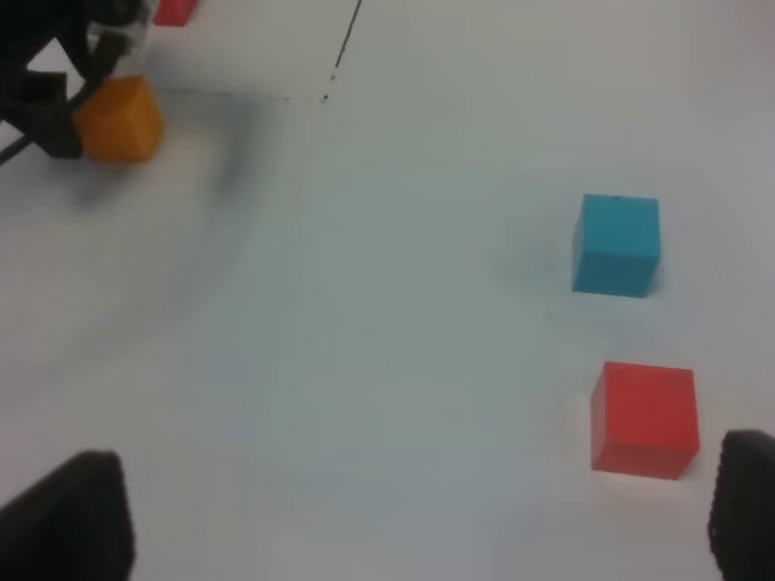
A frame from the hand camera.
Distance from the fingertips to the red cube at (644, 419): 25 cm.
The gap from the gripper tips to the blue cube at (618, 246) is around 30 cm.
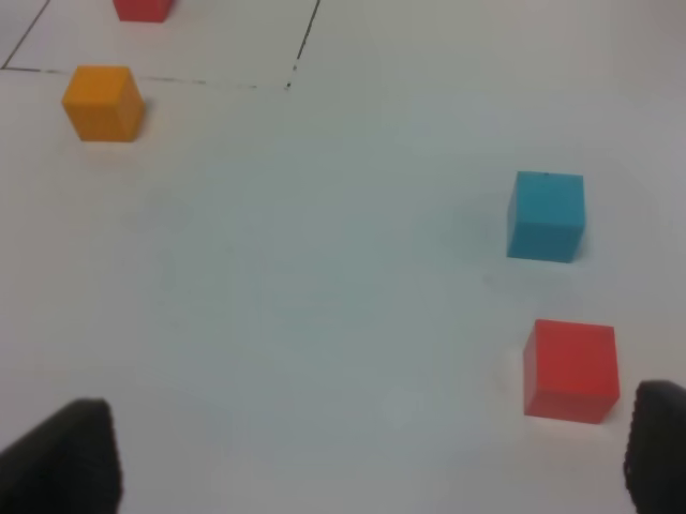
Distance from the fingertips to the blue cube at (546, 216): 30 cm.
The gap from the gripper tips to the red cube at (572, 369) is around 25 cm.
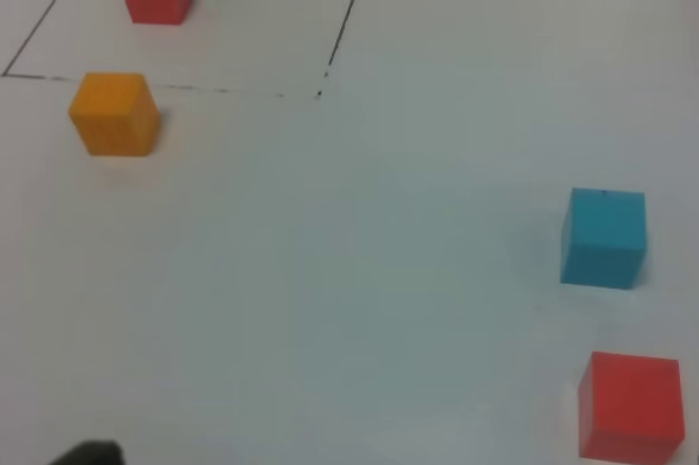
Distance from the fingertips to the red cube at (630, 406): 25 cm.
